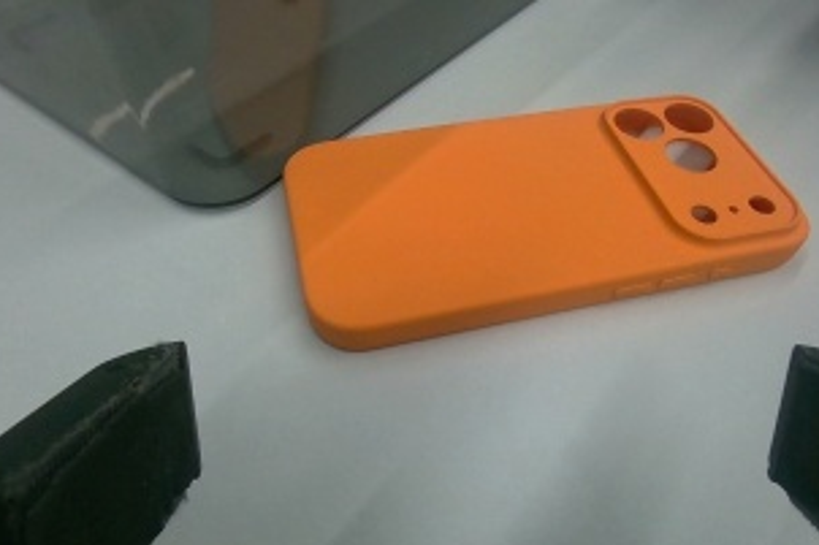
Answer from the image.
What's your best estimate of how long the phone case is? I need it in cm. Number only.
15.0
Looking at this photo, what's the depth of the box? I need it in cm. Number only.
15.8
What's the distance to the phone case from the camera position? I need it in cm. Number only.
17.4
